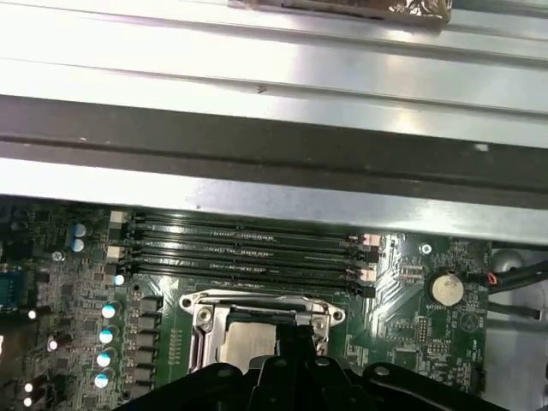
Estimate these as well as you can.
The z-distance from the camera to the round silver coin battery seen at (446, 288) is 8.2in.
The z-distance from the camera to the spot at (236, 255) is 8.3in.
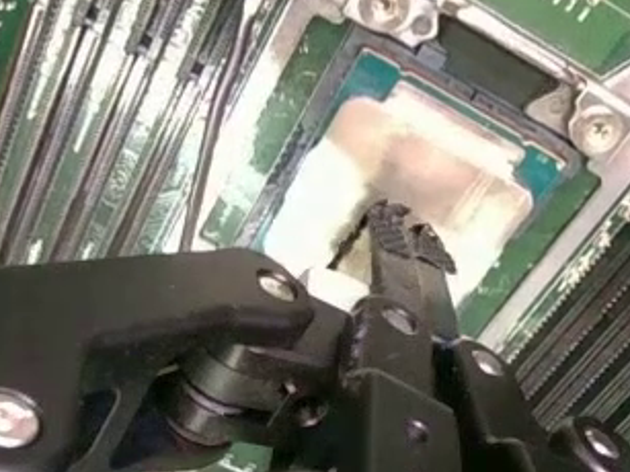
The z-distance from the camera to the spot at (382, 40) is 5.9in.
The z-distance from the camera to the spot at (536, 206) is 6.3in.
